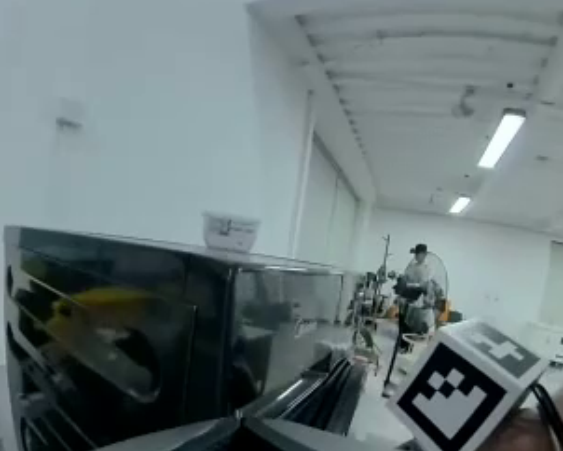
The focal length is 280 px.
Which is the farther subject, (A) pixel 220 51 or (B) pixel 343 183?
(B) pixel 343 183

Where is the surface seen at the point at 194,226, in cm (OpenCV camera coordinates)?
(-43.3, -0.2, 137.5)

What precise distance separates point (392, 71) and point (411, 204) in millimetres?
3631

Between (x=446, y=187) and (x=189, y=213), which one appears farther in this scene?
(x=446, y=187)

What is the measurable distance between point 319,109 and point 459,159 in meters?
2.389

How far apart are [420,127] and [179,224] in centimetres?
331.6

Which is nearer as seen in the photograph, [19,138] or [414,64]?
[19,138]

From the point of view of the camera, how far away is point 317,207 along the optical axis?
139.08 inches

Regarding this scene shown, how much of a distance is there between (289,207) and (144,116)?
5.068 feet

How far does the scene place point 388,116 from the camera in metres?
3.358

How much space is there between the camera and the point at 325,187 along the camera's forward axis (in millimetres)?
3722

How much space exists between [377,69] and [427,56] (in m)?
0.483

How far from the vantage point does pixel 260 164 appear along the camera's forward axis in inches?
74.51

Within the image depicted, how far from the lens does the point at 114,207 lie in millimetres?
952

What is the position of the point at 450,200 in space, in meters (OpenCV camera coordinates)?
(3.219, -0.556, 5.193)

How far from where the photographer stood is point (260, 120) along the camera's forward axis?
5.991 ft

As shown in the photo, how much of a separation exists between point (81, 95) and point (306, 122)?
2.015 metres

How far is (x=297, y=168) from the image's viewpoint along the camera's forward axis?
247.5cm

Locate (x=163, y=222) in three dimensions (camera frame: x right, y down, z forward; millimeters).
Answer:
(-522, -24, 1184)

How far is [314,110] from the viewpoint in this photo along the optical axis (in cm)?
257.6

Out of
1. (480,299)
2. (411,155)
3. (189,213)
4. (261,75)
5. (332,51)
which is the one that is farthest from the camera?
(480,299)

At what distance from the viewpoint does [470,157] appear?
372.6 centimetres

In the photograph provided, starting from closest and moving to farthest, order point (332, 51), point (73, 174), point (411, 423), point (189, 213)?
point (411, 423) < point (73, 174) < point (189, 213) < point (332, 51)
